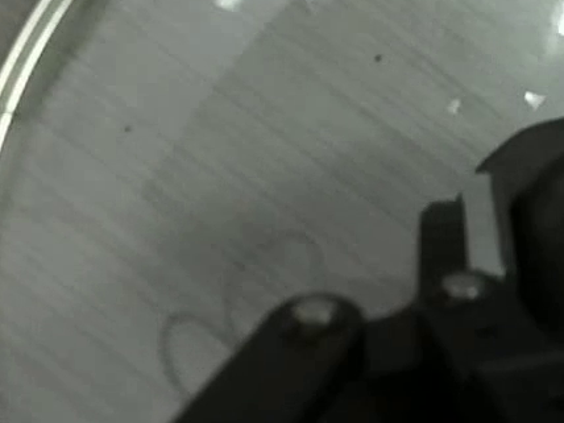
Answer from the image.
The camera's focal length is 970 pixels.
* **shallower of pixel (x=24, y=285) and pixel (x=559, y=318):** pixel (x=559, y=318)
* **pixel (x=54, y=52) z distance from camera (metres):** 0.22
* **viewer distance to pixel (x=471, y=299) (metres):** 0.12
* **depth at pixel (x=125, y=95) (metres):** 0.22
* **pixel (x=370, y=216) z-depth (metres):** 0.21
* **pixel (x=24, y=285) ↔ pixel (x=471, y=299) distance (metres):** 0.12
* **estimated depth of pixel (x=511, y=116) (metres):** 0.22
